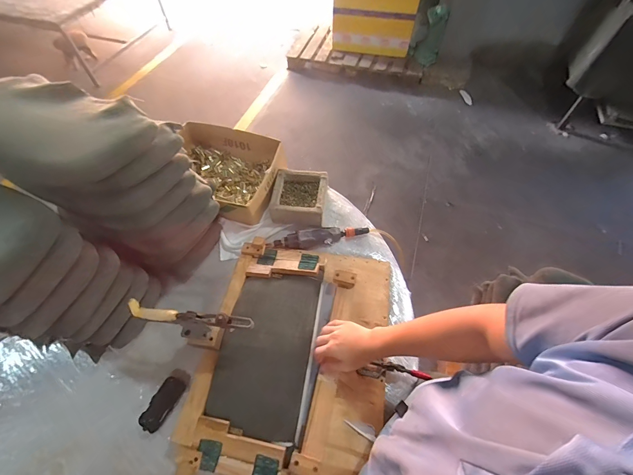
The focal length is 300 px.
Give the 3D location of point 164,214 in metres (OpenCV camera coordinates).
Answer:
(-0.353, -0.052, 0.700)

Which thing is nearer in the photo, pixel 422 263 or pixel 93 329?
pixel 93 329

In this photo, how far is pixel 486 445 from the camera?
0.231 metres

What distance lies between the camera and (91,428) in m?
0.681

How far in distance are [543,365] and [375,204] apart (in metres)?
1.834

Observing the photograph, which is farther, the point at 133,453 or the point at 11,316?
the point at 133,453

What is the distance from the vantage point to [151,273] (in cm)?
80.2

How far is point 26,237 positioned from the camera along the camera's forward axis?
0.507 m

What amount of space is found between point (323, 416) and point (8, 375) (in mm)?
770

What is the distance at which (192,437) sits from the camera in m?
0.614

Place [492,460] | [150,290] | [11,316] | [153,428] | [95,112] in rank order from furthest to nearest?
[150,290] → [153,428] → [95,112] → [11,316] → [492,460]

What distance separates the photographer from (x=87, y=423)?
2.245 feet

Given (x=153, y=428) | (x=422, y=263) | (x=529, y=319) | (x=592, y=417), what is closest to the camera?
(x=592, y=417)

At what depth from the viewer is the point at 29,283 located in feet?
1.696

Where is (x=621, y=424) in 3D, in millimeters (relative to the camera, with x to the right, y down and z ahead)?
(185, 113, 182)

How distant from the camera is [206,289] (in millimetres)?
871

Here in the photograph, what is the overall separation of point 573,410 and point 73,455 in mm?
909

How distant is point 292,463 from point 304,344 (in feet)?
0.720

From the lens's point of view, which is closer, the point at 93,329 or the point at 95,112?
the point at 95,112

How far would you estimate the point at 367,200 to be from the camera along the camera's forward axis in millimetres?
2089

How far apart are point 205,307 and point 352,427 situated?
0.480 meters

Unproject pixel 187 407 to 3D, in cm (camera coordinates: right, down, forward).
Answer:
(-27.7, 36.5, 64.7)

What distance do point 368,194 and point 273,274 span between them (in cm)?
139.8
